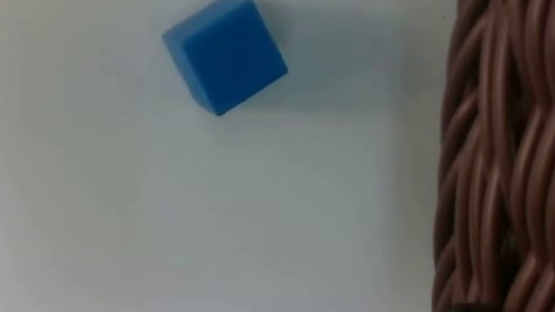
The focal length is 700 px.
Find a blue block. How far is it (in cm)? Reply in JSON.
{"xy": [224, 56], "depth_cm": 23.7}
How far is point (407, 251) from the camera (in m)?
0.31
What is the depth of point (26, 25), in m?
0.24
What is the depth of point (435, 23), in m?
0.29
